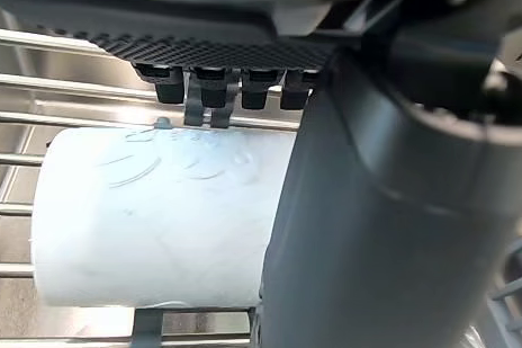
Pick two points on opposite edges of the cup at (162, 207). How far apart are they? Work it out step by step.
Real size ≈ 6.8 cm
Opposite edges: (161, 307), (163, 129)
Apparent size = sqrt((163 - 161)^2 + (307 - 129)^2) = 178 px
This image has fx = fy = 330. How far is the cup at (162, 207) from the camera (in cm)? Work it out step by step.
Distance = focal length * real size / apparent size = 330 * 6.8 / 178 = 12.6 cm
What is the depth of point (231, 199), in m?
0.123
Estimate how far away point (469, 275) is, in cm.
4.9
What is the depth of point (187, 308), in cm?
13.1
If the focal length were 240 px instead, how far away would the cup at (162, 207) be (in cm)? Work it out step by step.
Distance = focal length * real size / apparent size = 240 * 6.8 / 178 = 9.2 cm
